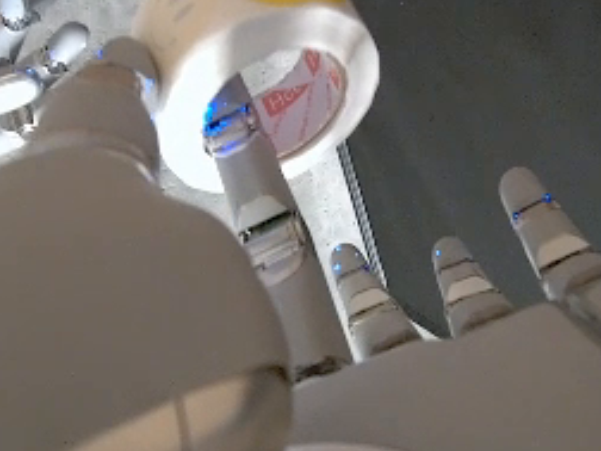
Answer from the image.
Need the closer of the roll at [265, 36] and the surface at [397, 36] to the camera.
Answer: roll at [265, 36]
